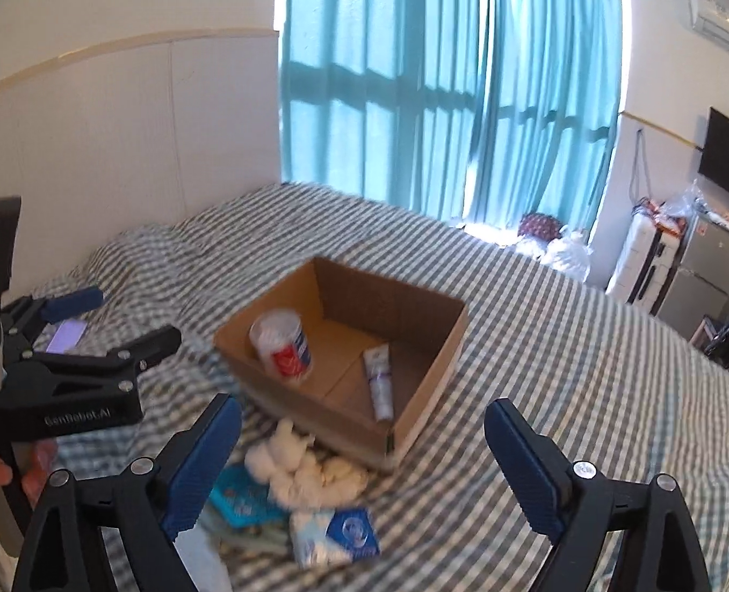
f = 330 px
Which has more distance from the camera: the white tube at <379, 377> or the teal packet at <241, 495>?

The white tube.

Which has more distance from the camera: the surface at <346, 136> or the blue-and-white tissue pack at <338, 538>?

The surface at <346, 136>.

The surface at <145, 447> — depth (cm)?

30.2 cm.

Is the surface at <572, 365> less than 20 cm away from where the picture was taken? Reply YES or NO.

NO.

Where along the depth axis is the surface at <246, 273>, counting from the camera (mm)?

589 mm.

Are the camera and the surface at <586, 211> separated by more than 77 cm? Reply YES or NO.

YES.

